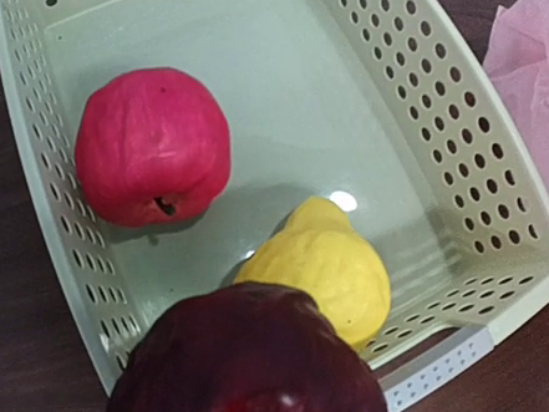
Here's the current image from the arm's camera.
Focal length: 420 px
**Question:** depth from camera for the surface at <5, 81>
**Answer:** About 5.8 in

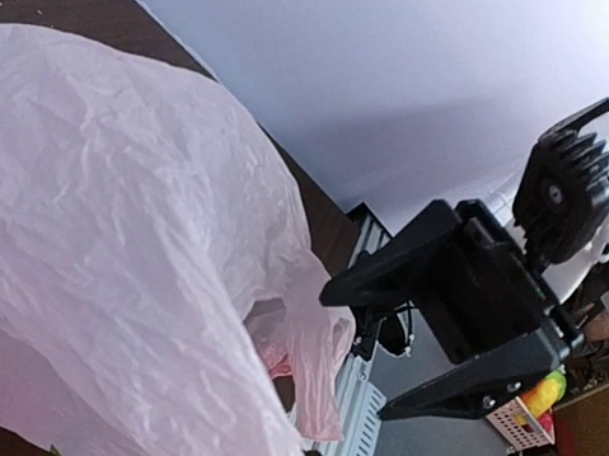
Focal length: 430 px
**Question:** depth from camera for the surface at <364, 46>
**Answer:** About 25.2 in

